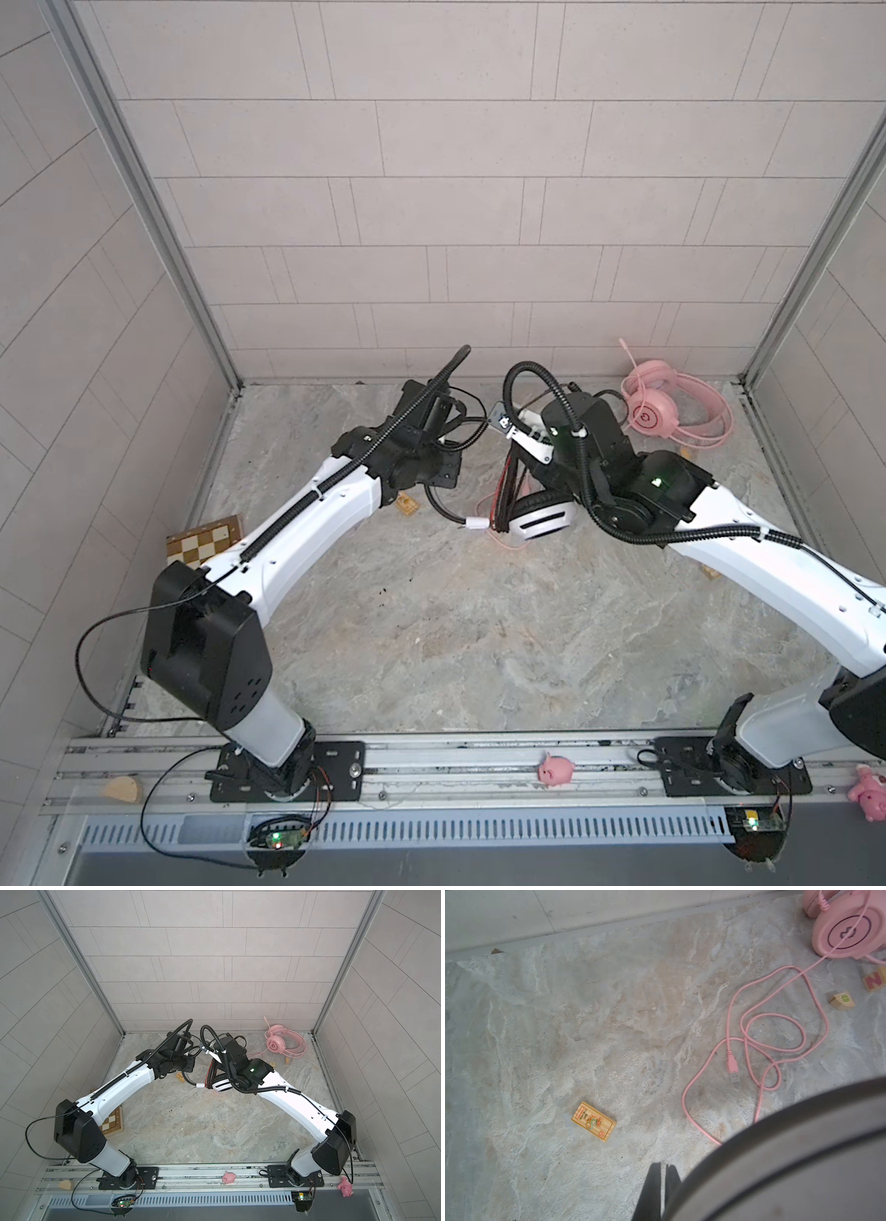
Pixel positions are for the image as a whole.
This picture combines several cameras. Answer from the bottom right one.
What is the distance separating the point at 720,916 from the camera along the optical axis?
40.0cm

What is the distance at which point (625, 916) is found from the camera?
39.5 cm

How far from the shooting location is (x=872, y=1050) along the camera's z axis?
348mm

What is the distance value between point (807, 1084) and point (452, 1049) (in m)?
0.586

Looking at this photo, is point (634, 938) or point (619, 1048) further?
point (634, 938)

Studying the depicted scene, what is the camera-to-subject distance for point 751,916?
406 mm

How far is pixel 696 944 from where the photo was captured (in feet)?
1.236

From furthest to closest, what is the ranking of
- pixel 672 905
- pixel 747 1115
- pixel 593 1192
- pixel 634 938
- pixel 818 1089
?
pixel 672 905 → pixel 634 938 → pixel 818 1089 → pixel 747 1115 → pixel 593 1192

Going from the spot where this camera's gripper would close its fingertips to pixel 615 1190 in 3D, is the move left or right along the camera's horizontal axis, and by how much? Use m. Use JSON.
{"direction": "left", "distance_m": 0.067}

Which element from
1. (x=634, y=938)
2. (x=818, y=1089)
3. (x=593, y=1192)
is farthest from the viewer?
(x=634, y=938)

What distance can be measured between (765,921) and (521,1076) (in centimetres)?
53.4

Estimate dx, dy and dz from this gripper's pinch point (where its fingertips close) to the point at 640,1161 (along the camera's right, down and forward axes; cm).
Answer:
(-3.4, 9.1, 17.5)

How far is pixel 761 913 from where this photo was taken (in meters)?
0.410

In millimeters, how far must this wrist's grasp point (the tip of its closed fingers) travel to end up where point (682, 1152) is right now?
203

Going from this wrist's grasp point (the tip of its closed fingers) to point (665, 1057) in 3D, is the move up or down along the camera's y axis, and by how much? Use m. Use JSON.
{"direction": "up", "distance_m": 0.051}

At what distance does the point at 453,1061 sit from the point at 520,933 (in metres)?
0.247

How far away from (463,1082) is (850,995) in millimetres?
692

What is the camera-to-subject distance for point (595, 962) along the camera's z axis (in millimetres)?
348

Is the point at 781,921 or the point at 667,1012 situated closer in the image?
the point at 667,1012

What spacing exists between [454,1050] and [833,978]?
2.248 ft

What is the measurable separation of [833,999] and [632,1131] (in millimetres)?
420

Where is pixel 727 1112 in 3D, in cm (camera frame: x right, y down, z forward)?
(9.9, 8.7, 29.6)

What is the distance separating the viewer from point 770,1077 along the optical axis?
1.040ft

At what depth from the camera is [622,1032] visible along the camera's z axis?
31.6 cm

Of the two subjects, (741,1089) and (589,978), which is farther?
(589,978)

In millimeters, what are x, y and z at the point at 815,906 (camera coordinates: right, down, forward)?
(285, -264, 379)

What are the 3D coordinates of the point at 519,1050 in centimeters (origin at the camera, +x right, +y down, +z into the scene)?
(-23.8, -0.8, 29.4)
